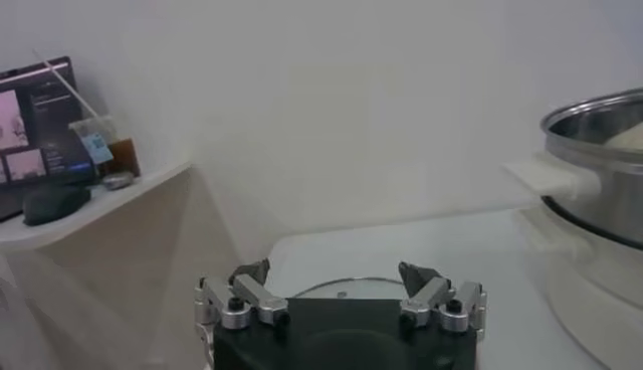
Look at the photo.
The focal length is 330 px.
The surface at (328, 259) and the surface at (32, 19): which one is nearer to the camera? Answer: The surface at (328, 259).
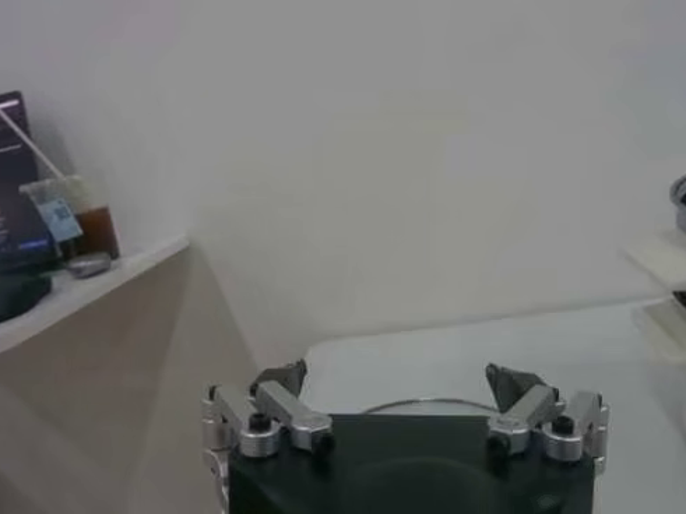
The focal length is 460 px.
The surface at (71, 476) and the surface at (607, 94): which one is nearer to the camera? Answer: The surface at (607, 94).
